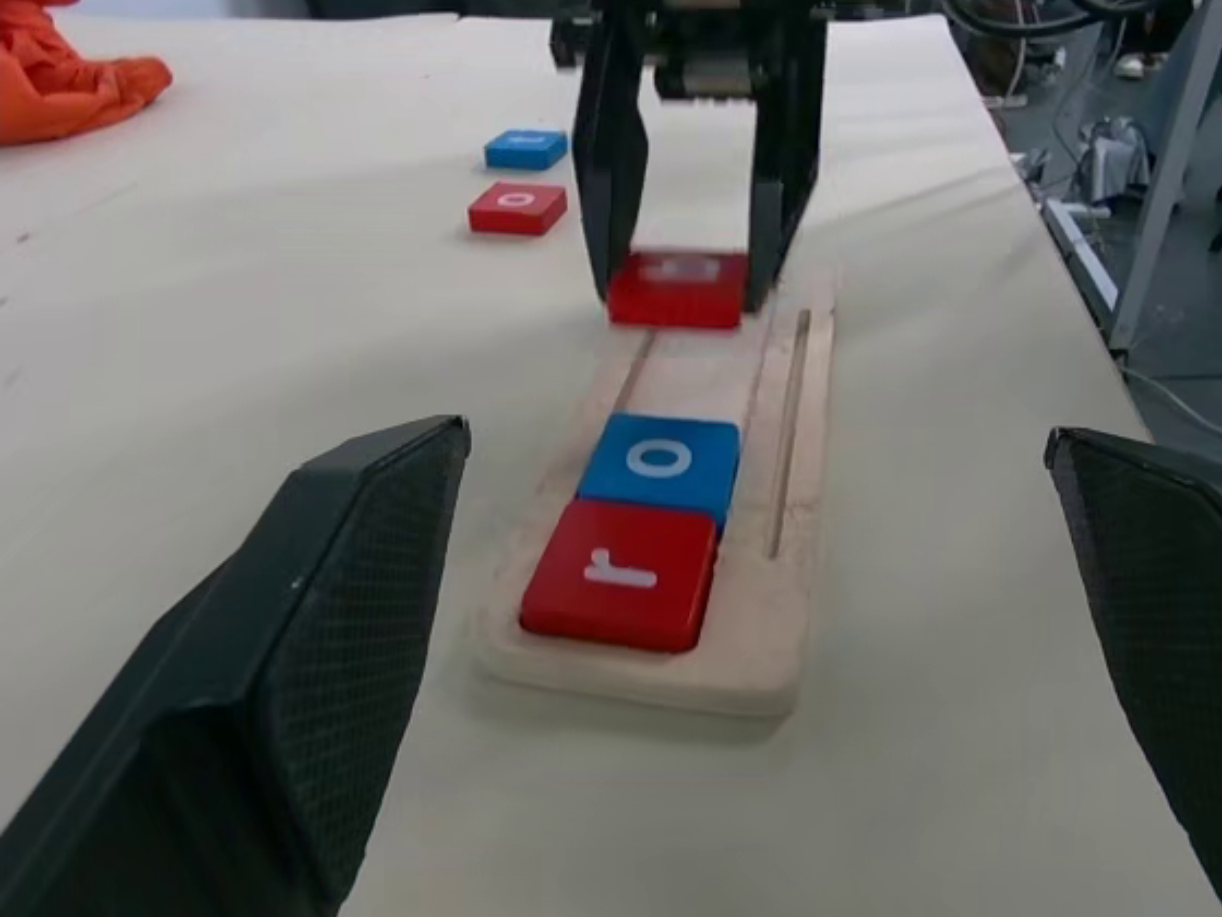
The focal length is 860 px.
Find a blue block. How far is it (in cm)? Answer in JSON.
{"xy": [671, 463], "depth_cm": 18.8}
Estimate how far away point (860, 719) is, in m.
0.15
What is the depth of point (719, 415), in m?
0.21
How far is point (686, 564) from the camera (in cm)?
16.1
